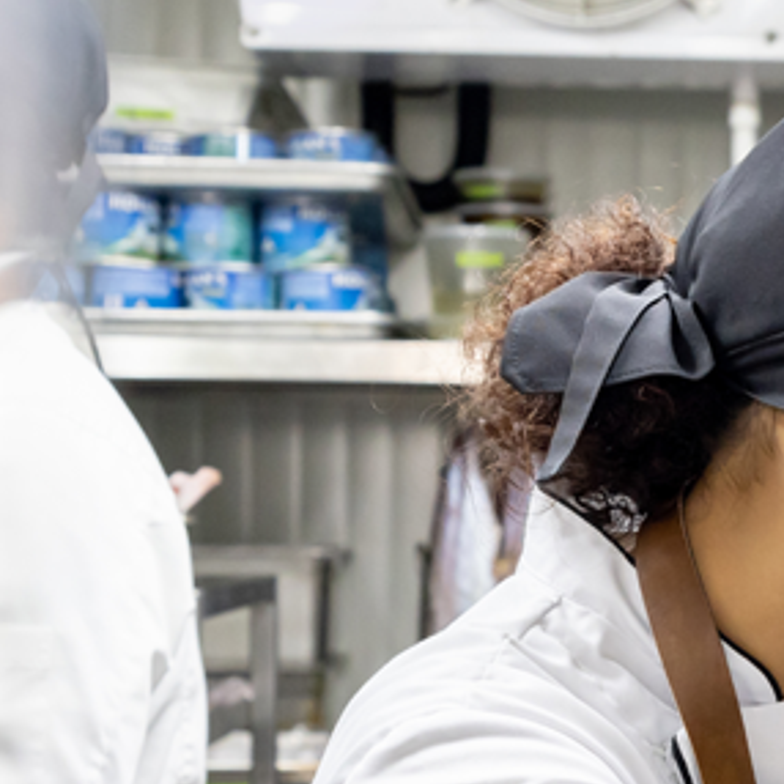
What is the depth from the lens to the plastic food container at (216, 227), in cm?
263.3
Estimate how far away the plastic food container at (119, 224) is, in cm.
258.6
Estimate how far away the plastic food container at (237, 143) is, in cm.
263.9
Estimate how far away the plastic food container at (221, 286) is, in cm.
261.3
